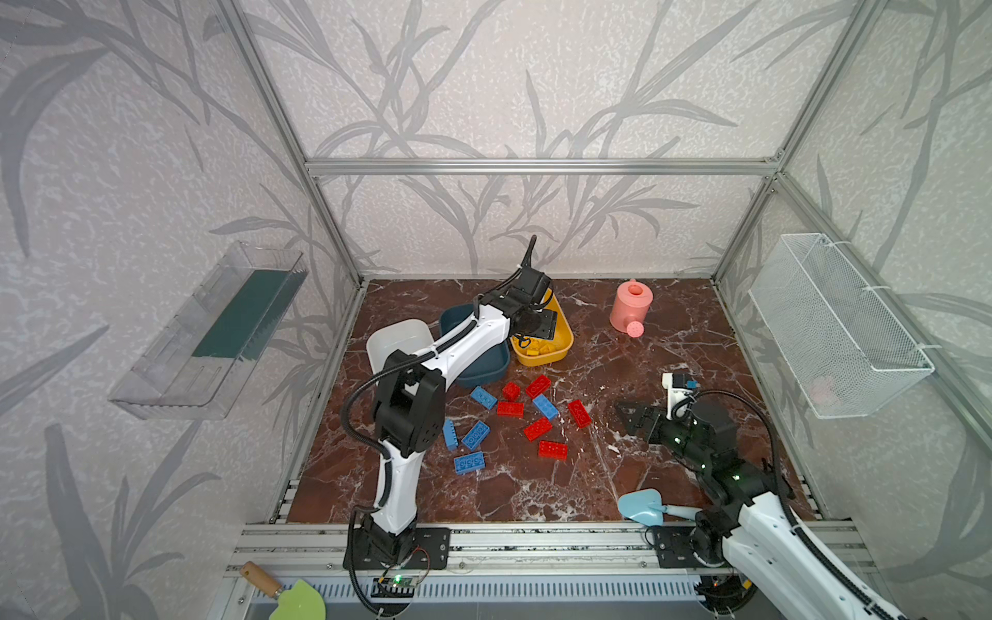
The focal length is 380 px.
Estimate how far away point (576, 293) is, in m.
1.193
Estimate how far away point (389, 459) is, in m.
0.567
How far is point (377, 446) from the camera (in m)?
0.542
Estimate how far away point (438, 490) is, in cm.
82.3
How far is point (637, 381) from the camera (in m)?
0.997
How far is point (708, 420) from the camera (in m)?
0.618
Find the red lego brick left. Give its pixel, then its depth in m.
(512, 409), 0.922 m
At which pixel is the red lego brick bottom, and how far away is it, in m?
(555, 450), 0.859 m
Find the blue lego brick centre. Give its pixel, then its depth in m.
(548, 409), 0.926 m
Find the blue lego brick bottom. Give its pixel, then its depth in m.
(464, 464), 0.842 m
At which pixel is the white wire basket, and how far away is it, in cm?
(842, 361), 77.8 cm
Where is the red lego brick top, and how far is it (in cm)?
(534, 390), 95.2 cm
